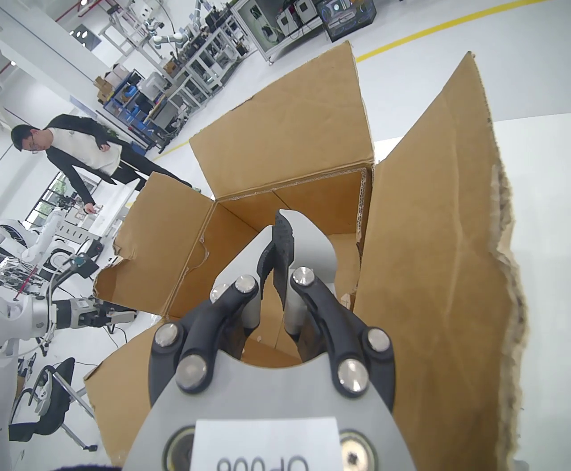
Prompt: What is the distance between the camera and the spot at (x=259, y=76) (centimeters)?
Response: 339.7 centimeters

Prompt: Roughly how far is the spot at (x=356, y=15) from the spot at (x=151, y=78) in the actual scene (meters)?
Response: 4.497 meters

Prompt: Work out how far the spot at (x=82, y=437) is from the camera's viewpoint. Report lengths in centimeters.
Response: 153.5 centimeters

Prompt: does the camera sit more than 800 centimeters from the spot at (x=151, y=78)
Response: No

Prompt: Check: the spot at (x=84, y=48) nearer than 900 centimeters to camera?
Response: Yes

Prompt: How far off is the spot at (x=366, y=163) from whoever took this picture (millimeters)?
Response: 219 millimeters

